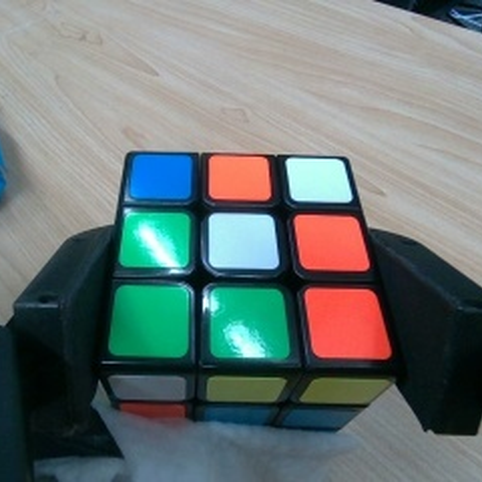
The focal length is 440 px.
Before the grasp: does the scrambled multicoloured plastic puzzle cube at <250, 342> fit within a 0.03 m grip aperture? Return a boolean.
false

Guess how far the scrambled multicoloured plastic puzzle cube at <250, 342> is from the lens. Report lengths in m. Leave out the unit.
0.072

